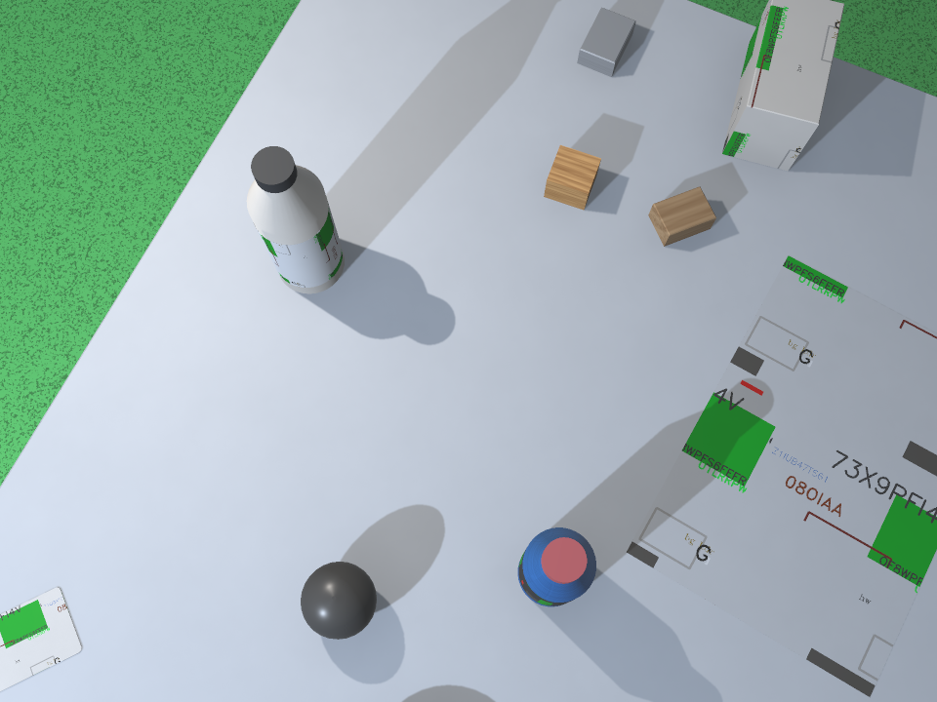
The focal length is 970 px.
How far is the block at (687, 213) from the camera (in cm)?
80.6
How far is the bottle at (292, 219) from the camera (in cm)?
73.7
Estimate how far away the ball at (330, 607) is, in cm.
70.2
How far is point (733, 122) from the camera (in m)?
0.854
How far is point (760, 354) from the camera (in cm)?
81.7
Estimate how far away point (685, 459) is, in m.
0.790
